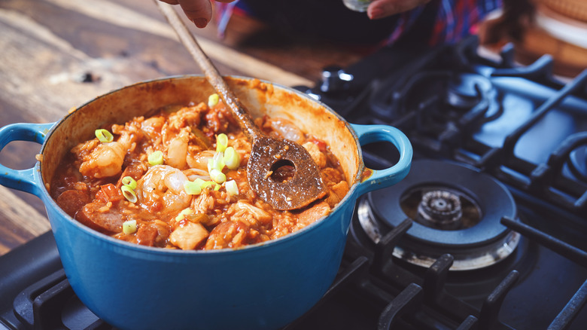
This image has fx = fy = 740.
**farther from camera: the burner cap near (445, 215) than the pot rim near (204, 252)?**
yes

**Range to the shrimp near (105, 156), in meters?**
0.593

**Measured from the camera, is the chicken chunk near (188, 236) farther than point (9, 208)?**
no

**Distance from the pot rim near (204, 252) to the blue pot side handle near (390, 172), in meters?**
0.157

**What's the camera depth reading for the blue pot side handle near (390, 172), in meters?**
0.543

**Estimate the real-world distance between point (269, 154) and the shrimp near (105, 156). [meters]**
0.132

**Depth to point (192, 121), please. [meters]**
0.656

